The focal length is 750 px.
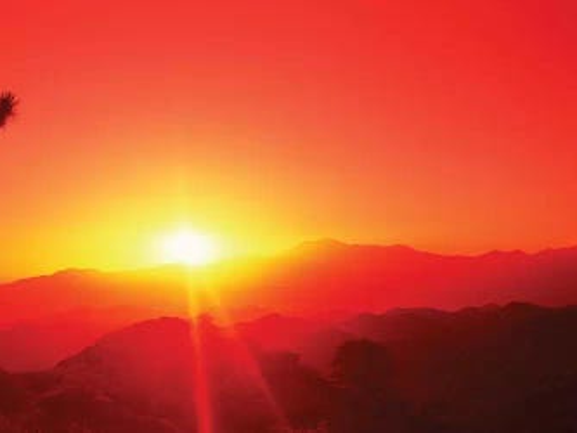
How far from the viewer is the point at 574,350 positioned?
45.0m

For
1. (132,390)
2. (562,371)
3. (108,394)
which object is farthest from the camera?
(562,371)

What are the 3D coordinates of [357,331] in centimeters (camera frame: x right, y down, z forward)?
(619, 1078, 7271)

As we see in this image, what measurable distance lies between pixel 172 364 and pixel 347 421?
9.14m

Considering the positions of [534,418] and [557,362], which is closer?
[534,418]

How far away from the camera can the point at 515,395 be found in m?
40.6

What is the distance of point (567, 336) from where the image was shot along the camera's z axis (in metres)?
47.3

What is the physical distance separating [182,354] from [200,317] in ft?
25.2

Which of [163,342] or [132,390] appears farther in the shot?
[163,342]

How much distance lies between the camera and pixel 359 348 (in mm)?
42155

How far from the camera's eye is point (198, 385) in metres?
35.5

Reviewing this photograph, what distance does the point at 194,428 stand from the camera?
25115 mm

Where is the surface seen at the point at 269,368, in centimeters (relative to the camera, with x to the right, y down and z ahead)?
(-111, 813, 4084)

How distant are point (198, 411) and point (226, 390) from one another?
444 centimetres

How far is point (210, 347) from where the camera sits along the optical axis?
42.7 meters

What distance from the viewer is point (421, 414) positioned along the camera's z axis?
4006 centimetres

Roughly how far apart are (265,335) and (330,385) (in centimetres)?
2535

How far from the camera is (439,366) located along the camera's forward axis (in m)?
51.1

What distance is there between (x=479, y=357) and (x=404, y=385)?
4903 mm

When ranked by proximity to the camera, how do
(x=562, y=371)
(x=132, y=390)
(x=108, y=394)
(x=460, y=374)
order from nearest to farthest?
(x=108, y=394) < (x=132, y=390) < (x=562, y=371) < (x=460, y=374)

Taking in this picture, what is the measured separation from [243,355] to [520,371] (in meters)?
15.4

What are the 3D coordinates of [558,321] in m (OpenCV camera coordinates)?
(16.00, 6.36, 49.43)

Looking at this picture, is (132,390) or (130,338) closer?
(132,390)
